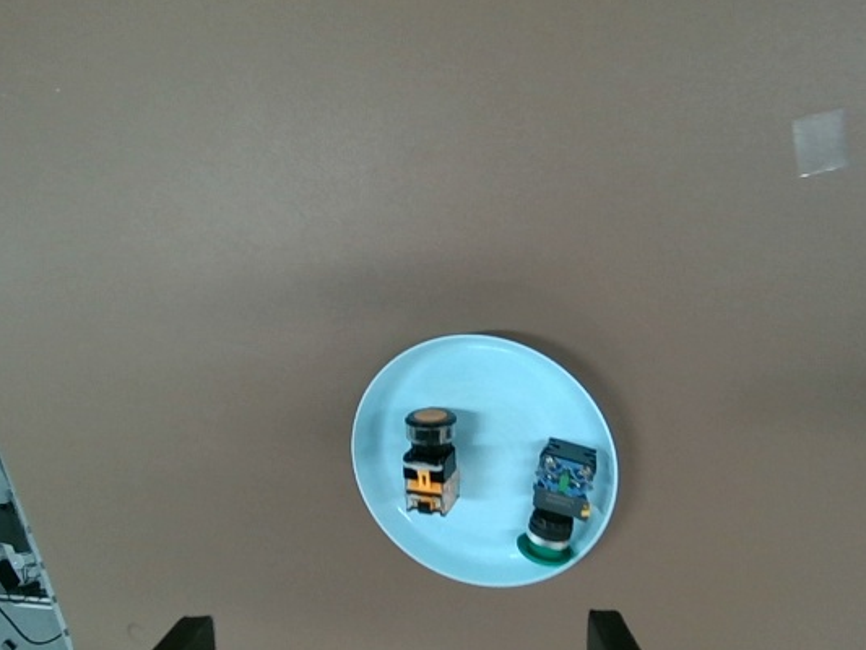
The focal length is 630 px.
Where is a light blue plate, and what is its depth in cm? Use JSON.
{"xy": [514, 397], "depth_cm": 42.0}
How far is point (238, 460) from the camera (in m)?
0.509
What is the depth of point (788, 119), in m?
0.331
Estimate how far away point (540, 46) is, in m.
0.355
